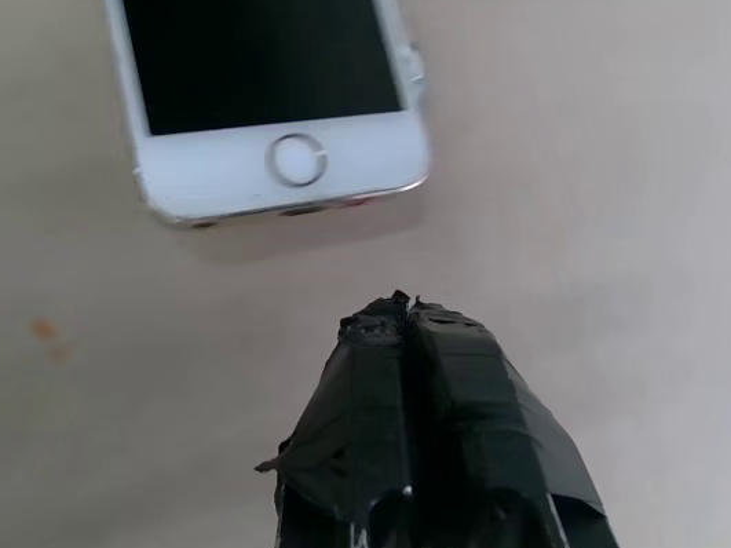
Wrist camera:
- Guess how far the spot at (138, 165) is from the lens. I need it in millimeters. Roughly is fine.
- Approximately 98 mm
- The spot at (189, 117) further away than the spot at (501, 379)?
- Yes
- If you measured from the camera, would the spot at (192, 269) or the spot at (540, 422) be closer?
- The spot at (540, 422)
- I want to know how far the spot at (358, 114) is from the camera. I need it in millimeters. Roughly is fine.
- Approximately 117 mm
- I need to know: is the spot at (55, 355) over 60 mm from the camera?
- Yes
